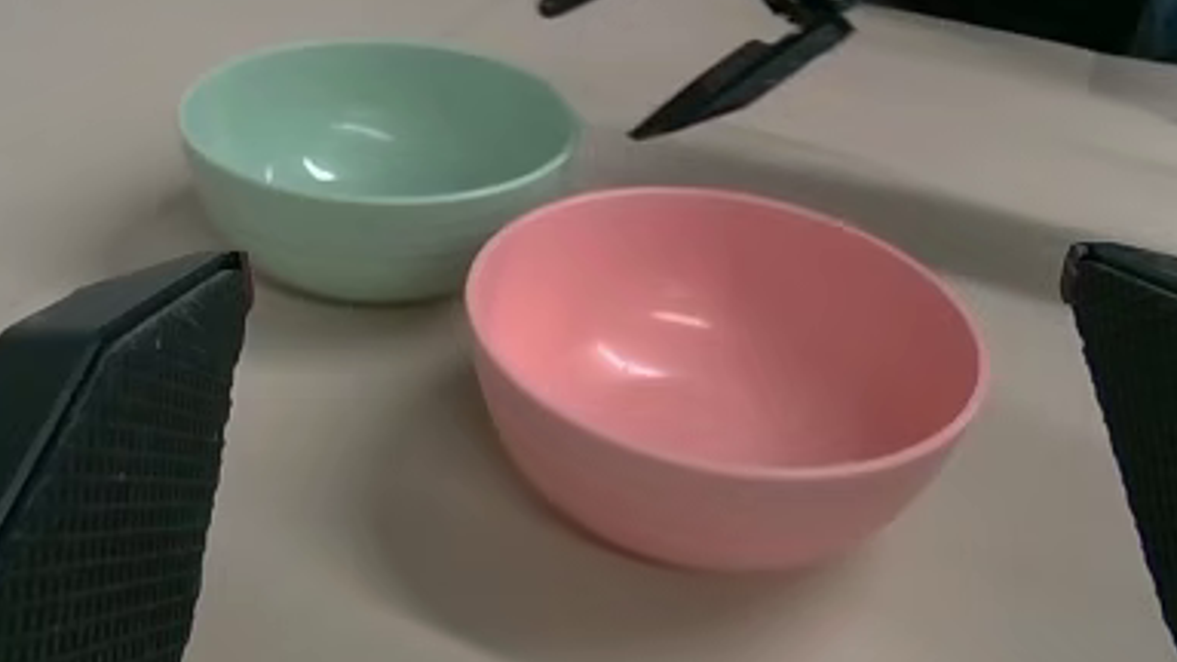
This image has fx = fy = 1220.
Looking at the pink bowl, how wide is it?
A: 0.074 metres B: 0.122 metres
B
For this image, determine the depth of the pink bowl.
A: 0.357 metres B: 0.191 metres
A
